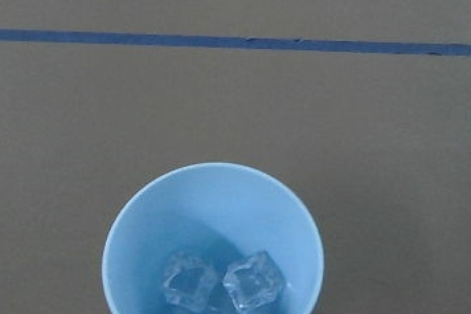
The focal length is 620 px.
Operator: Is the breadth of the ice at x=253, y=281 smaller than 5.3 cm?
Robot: Yes
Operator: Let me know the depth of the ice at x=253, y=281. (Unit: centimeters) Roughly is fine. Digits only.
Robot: 26
